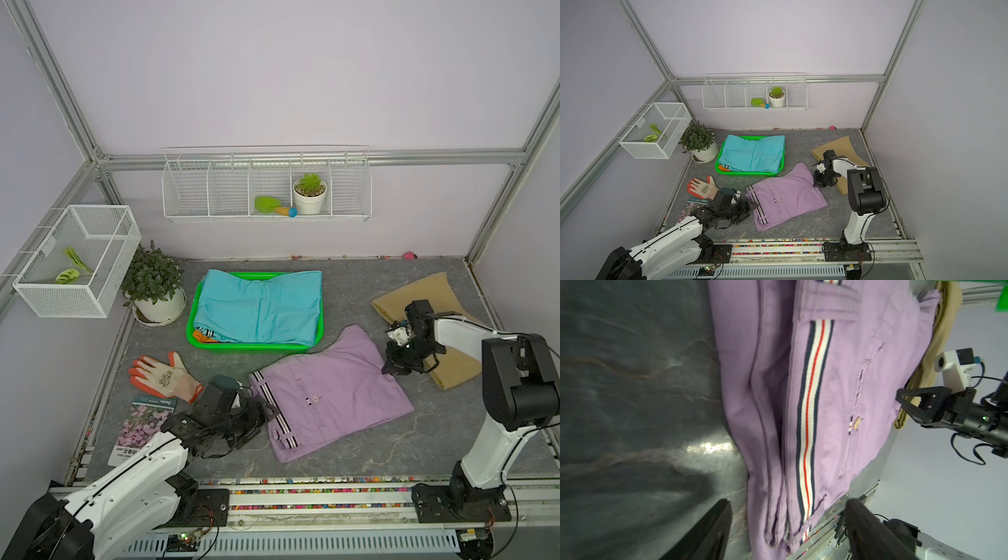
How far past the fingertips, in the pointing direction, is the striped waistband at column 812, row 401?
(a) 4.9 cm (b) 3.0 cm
(b)
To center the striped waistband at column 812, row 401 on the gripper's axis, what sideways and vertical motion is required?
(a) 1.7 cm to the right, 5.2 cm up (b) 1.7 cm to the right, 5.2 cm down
(a)
